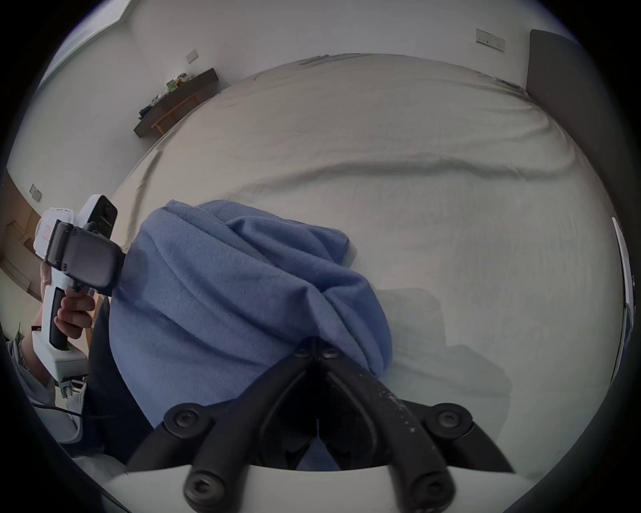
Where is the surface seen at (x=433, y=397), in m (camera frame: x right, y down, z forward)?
(0.073, 0.090, 0.085)

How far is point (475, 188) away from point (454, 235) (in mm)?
67

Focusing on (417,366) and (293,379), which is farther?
(417,366)

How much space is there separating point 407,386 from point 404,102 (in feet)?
1.23

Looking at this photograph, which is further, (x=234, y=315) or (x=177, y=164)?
(x=177, y=164)

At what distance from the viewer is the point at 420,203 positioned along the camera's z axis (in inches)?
5.44

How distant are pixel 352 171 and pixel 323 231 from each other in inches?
3.15

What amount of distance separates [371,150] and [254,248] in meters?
0.16

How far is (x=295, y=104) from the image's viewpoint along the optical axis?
0.971 ft

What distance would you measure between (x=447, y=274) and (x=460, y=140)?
0.612ft

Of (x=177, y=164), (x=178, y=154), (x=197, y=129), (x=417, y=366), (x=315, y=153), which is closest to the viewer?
(x=417, y=366)

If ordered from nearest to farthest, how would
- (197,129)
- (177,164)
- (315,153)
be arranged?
(315,153) → (177,164) → (197,129)

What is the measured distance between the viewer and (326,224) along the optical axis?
14.9 centimetres

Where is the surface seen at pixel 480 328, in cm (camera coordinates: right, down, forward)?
(10.8, 4.8, 9.2)

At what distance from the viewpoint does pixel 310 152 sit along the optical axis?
0.648 ft

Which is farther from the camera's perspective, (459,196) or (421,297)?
(459,196)

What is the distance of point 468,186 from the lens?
134 millimetres

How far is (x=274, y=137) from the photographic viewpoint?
24.0cm

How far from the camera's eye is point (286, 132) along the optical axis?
23.8cm

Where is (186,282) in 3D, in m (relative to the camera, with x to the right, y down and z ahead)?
(-0.084, 0.016, 0.100)

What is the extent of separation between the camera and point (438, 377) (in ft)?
0.29

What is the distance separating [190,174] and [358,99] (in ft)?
1.08

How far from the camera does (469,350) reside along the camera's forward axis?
8.9 cm
